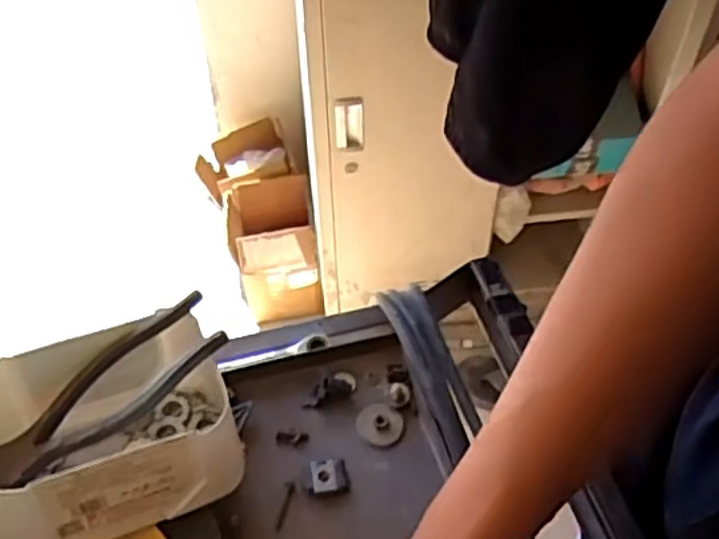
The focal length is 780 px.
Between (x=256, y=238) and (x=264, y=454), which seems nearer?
(x=264, y=454)

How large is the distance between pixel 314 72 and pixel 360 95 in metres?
0.082

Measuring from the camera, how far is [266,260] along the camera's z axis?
1.572m

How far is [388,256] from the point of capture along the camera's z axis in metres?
1.506

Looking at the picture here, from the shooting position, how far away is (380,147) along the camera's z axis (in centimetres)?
127.0

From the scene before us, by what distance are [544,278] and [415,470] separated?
1.164 m

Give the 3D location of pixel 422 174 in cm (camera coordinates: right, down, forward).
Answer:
(10.8, -16.4, 133.7)

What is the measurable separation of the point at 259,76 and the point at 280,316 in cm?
53.0

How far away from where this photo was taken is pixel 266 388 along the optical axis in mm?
545

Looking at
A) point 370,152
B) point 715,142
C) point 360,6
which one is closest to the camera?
point 715,142

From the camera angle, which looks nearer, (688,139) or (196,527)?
(688,139)

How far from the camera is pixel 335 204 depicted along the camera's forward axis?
1.367 m

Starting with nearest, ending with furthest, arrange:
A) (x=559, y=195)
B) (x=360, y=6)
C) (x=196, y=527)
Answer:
(x=196, y=527)
(x=360, y=6)
(x=559, y=195)

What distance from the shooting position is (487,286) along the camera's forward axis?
1.847ft

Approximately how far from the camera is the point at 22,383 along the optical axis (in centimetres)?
43.4

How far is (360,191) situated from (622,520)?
950 millimetres

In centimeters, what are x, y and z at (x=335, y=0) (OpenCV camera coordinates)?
(-3.2, -36.1, 104.2)

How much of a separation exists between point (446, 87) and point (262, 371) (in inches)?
30.15

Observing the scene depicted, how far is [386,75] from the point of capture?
1.155 metres

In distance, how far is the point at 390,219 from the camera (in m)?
1.419

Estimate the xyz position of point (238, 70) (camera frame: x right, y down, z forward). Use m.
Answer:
(-0.264, -0.434, 1.682)

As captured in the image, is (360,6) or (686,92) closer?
(686,92)

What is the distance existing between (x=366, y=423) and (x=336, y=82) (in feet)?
2.413
